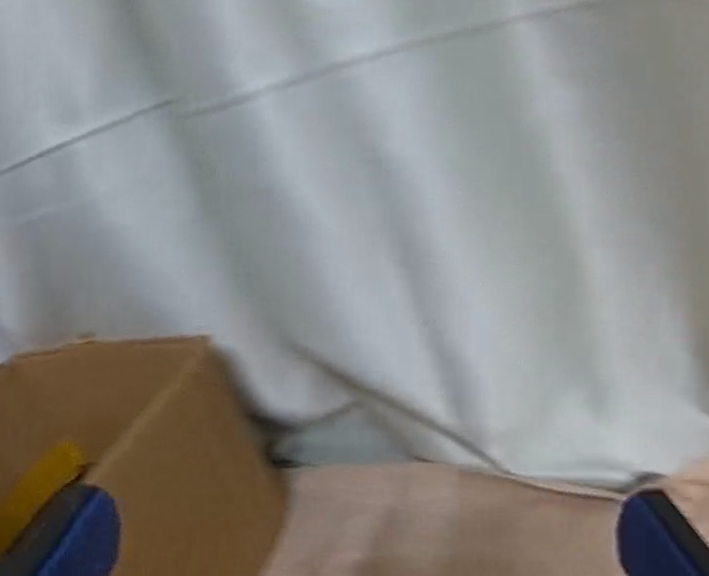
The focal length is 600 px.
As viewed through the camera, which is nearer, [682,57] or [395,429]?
[682,57]

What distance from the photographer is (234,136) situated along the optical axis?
1.022 feet

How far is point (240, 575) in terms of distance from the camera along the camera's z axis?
1.150 feet

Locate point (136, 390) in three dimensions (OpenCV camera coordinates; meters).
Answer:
(-0.159, 0.074, 0.413)

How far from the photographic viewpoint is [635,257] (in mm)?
321

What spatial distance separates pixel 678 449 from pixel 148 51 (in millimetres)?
411

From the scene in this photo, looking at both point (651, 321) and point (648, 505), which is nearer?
point (648, 505)

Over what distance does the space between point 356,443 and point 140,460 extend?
0.226 meters

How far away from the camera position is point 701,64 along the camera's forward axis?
8.84 inches

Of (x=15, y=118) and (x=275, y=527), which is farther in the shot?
(x=275, y=527)

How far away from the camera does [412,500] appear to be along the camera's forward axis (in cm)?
40.2

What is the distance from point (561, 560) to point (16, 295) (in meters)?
0.429

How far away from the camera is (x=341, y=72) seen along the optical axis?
0.293 meters

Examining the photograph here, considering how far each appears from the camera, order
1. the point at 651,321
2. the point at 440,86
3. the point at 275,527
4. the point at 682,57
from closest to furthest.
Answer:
the point at 682,57 < the point at 440,86 < the point at 651,321 < the point at 275,527

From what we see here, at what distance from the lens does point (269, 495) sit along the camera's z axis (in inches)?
15.61

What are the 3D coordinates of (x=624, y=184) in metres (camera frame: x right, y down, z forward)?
(0.148, -0.058, 0.304)

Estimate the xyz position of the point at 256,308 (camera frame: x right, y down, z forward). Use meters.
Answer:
(-0.063, 0.013, 0.388)

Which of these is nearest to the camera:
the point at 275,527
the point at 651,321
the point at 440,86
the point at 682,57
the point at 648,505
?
the point at 648,505

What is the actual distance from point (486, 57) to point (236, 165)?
0.145 meters

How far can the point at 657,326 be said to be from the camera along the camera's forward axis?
0.338 metres

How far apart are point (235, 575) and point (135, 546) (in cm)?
9.8

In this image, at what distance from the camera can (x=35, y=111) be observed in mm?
315

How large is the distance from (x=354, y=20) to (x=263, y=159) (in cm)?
8.8
